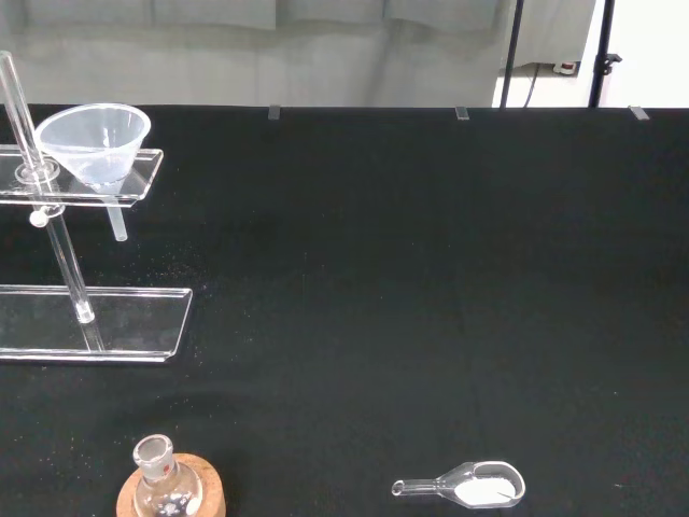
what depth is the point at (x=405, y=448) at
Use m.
0.580m
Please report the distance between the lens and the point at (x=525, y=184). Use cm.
91.5cm
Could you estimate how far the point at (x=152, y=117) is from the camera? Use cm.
102.9cm
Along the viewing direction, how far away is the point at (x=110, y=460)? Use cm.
56.3cm
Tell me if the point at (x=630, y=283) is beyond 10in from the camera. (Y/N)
Y
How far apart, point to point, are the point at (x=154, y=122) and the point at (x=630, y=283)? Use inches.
28.1in
